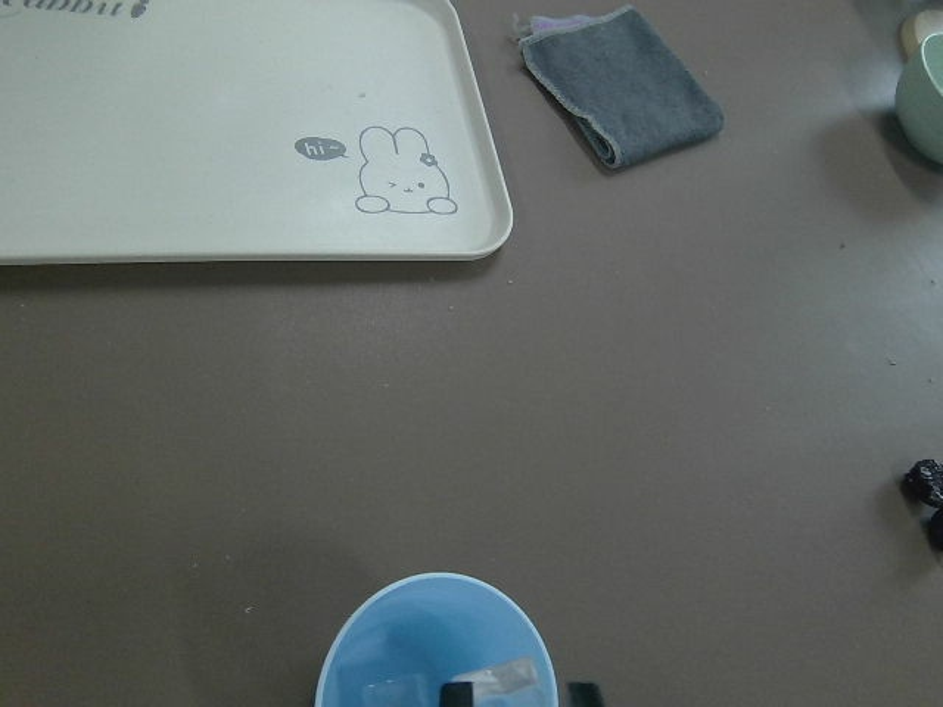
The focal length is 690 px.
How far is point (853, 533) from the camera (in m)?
0.39
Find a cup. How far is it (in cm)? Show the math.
Position in the image: (921, 80)
Endpoints: (919, 46), (919, 150)
Size in pixels = 150 − 46 = 104 px
True size ≈ 8.6 cm
Distance = focal length × true size ÷ size in pixels = 690 × 8.6 ÷ 104 = 57.1 cm
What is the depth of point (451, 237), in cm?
38.9
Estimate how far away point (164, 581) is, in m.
0.27
